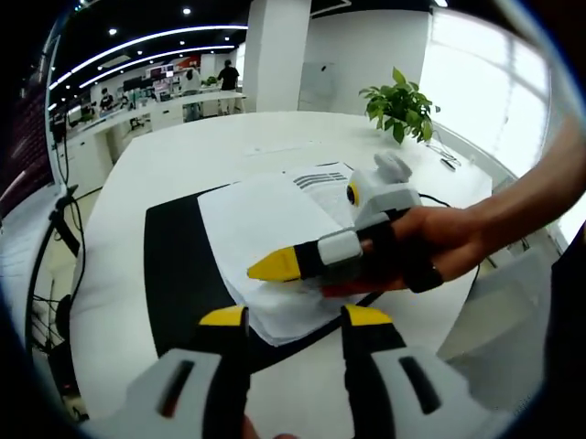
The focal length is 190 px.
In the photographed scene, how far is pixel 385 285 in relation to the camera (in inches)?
6.47

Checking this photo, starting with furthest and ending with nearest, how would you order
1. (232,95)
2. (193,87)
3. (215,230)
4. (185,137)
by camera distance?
(193,87), (232,95), (185,137), (215,230)

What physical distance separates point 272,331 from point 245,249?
0.118m

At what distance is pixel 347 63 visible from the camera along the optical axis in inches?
85.64

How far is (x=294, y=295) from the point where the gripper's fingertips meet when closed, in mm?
98

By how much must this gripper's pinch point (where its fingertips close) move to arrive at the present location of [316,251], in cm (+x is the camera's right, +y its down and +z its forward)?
(1.4, -3.1, 4.3)

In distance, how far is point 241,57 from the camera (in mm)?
4527

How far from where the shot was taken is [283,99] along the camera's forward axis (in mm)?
2601

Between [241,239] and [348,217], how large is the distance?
0.583 feet

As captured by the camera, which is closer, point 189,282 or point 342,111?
point 189,282

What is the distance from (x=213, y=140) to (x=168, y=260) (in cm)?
49.4

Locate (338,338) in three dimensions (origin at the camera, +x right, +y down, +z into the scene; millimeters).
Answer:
(47, 130, 177)

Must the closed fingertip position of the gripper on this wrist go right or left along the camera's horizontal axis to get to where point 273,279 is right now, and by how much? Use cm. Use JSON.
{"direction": "left", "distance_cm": 2.3}

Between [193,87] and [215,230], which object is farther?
[193,87]

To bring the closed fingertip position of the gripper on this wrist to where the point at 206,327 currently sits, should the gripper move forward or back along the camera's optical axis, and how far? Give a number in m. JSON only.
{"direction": "back", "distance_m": 0.039}

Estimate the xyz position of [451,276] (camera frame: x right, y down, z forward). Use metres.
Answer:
(0.144, 0.053, 0.128)

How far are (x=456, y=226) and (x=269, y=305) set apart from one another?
8.07 inches

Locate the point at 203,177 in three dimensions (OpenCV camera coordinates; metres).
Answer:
(-0.203, -0.092, 0.389)

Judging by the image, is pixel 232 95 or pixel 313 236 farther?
pixel 232 95

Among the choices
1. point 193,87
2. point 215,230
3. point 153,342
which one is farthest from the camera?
point 193,87

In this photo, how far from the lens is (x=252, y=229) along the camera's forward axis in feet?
0.930

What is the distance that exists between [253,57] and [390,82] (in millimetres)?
1962

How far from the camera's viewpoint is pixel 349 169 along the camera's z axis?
0.472 meters

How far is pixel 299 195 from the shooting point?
356 millimetres

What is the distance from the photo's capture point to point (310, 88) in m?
2.935

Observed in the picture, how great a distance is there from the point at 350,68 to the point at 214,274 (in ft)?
10.547

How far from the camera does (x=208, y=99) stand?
5.947ft
